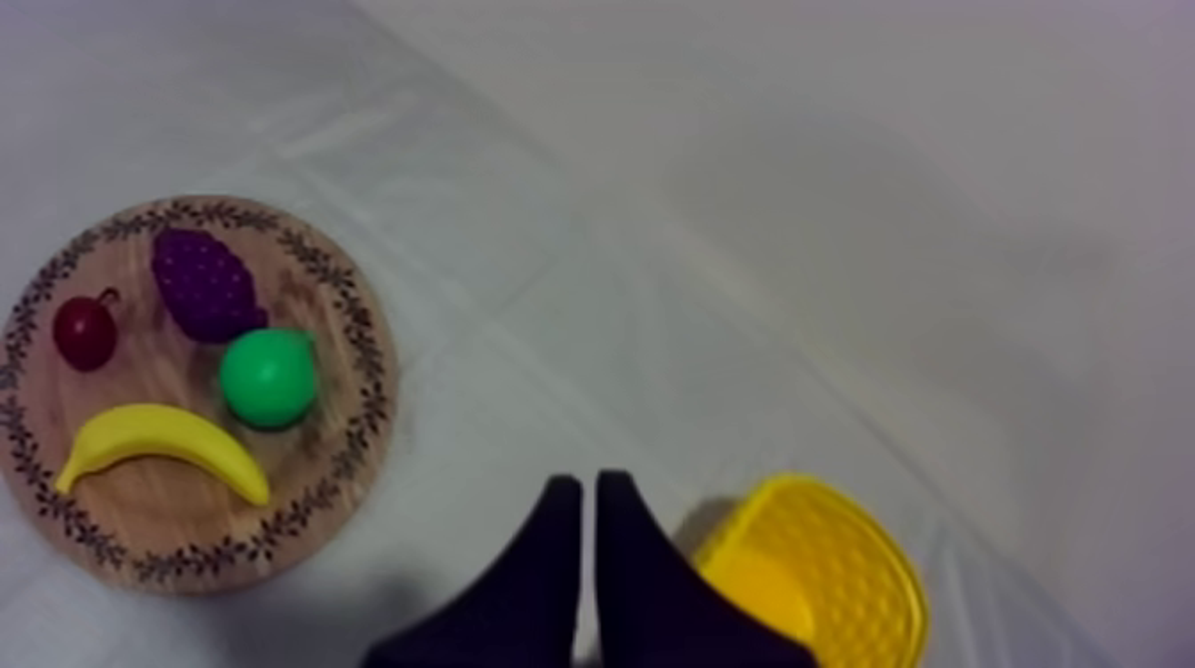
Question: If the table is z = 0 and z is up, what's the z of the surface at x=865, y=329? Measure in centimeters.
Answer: 7.4

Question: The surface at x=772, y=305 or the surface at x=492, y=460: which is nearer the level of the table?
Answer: surface at x=492, y=460

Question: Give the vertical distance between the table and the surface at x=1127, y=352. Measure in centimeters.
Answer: 24.3

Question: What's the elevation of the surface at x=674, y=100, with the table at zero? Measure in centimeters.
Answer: 12.1

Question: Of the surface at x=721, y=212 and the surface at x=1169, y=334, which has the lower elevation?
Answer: surface at x=721, y=212

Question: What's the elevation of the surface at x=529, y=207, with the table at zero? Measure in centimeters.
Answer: 0.0

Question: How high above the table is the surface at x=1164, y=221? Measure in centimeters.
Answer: 33.9

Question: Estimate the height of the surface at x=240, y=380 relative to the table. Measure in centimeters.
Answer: 4.6

